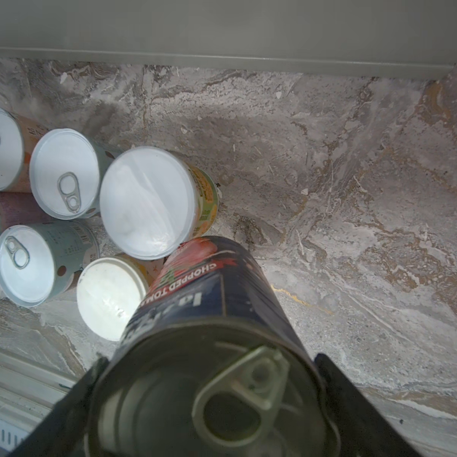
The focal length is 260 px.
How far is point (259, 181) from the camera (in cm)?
24.4
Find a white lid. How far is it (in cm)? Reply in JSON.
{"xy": [147, 187], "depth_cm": 17.9}
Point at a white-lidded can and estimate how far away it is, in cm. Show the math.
Location: (71, 160)
Endpoints: (52, 216), (83, 135)
Span in pixels = √((83 − 52)² + (216 − 135)²) = 87 px
True span ≈ 7.4 cm
Distance from the camera = focal length × true span / span in pixels = 260 × 7.4 / 87 = 22.1 cm
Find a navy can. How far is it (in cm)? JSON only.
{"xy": [211, 384], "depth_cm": 7.0}
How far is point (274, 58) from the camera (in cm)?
21.3
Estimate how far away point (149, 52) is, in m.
0.24
